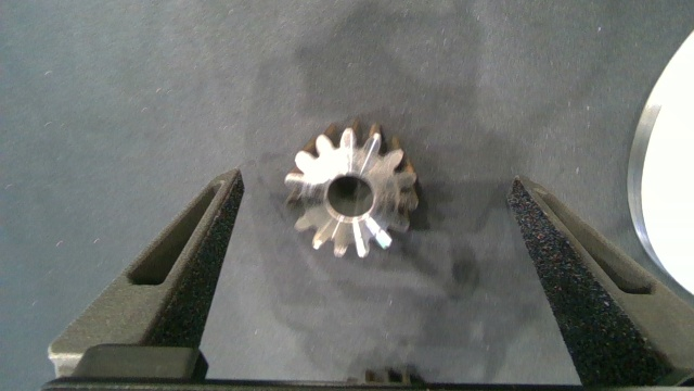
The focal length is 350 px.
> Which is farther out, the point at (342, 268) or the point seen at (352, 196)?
My answer is the point at (342, 268).
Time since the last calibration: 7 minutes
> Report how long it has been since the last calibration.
It has been 7 minutes since the last calibration.
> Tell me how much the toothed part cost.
Can't tell from the photo.
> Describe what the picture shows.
A silver metal gear with a round central hole rests on a dark grey surface between two dark gripper fingers, with part of a round white object at the right edge.
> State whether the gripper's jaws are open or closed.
Open.
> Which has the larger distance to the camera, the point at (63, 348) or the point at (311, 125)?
The point at (311, 125) is the more distant one.
